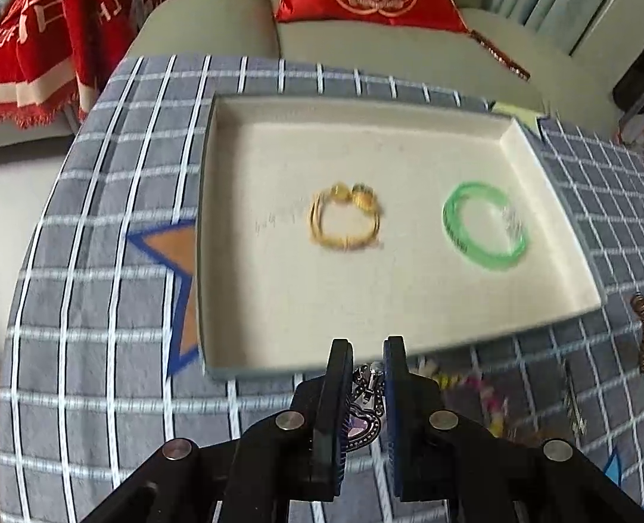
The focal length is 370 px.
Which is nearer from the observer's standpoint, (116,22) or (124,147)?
(124,147)

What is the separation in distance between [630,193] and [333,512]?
50.2 cm

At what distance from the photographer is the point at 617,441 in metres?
0.20

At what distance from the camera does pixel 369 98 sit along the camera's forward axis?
287 millimetres

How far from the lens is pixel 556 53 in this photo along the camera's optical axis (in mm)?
639

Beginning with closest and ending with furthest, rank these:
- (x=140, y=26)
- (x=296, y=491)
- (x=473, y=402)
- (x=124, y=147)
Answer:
(x=296, y=491) < (x=473, y=402) < (x=124, y=147) < (x=140, y=26)

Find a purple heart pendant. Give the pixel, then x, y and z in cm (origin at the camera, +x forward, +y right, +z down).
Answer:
(361, 425), at (12.1, 1.3, 5.8)

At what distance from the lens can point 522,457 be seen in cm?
6.2

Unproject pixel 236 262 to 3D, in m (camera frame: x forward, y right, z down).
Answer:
(0.231, -0.055, 0.001)

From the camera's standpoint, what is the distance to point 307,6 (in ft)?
1.89

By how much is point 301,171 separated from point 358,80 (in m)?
0.15

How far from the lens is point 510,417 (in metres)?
0.21

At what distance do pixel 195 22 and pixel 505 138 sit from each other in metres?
0.47

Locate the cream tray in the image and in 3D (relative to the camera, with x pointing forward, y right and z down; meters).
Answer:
(271, 323), at (0.217, -0.031, 0.037)

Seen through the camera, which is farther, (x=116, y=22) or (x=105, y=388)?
(x=116, y=22)

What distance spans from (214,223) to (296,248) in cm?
5.8

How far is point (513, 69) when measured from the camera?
1.898 feet

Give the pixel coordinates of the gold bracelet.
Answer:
(345, 218)

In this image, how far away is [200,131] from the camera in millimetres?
283

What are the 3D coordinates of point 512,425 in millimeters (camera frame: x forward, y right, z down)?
(206, 125, 112)
